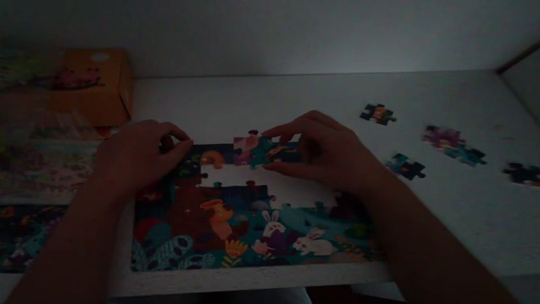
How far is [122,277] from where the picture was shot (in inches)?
8.61

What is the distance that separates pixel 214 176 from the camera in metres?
0.34

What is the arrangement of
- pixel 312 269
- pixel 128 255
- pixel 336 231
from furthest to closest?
pixel 336 231
pixel 312 269
pixel 128 255

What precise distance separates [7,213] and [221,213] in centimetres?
27.6

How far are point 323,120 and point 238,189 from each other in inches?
5.72

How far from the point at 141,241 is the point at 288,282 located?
18.7 centimetres

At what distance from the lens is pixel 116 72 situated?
0.35m

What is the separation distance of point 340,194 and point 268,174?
101 millimetres

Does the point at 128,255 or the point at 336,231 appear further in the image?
the point at 336,231

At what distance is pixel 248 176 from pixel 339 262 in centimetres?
18.2

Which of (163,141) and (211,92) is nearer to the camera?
(163,141)

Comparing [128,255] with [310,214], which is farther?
[310,214]

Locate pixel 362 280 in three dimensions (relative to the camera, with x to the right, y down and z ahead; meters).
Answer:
(0.112, 0.199, 0.286)

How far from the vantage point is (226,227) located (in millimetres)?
289

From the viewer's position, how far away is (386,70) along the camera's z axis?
55.0 centimetres

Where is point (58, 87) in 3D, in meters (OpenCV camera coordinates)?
(-0.272, -0.116, 0.306)

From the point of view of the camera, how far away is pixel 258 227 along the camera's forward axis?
0.30 meters

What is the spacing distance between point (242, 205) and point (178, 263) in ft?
0.41

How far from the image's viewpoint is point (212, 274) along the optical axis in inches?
9.70

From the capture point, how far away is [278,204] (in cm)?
32.9

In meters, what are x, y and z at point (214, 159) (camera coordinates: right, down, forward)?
(-0.078, 0.012, 0.355)

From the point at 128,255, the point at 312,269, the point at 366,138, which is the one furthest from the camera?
the point at 366,138

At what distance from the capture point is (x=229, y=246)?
274mm
